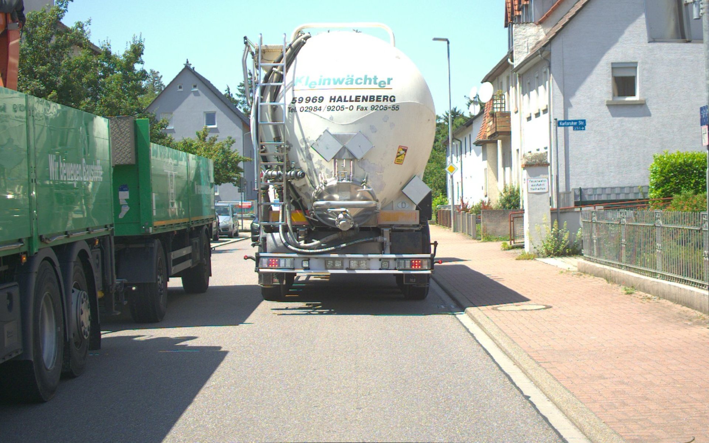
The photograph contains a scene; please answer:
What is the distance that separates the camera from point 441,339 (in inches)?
534

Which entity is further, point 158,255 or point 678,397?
point 158,255

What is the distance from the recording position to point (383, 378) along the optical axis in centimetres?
1070

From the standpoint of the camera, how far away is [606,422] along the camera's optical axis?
838 centimetres

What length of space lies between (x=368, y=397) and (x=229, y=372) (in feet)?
5.90

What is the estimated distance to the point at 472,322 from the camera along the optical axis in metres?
15.5

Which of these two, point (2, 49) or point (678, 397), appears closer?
point (678, 397)

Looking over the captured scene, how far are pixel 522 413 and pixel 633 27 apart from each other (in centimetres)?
3775

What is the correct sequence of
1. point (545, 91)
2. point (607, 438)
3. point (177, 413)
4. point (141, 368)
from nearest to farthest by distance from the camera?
point (607, 438), point (177, 413), point (141, 368), point (545, 91)

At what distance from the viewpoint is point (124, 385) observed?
33.8ft

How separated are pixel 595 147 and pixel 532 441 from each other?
37979mm

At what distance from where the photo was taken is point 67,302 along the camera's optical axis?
1022 cm

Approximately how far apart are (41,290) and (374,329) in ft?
19.8

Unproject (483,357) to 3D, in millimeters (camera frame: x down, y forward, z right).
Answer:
(1339, 12146, 1265)

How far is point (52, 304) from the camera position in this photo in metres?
9.37

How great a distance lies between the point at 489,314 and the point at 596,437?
26.0 feet

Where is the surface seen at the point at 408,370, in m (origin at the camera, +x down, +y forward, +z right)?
(1.35, 11.23, 0.50)

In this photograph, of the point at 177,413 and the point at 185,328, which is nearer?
the point at 177,413

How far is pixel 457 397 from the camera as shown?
9.75m

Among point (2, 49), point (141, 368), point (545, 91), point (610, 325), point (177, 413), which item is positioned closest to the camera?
point (177, 413)

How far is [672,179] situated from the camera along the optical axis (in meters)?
39.8

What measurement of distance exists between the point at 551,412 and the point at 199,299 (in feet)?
36.0

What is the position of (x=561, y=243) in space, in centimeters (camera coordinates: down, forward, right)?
(60, 2931, 485)
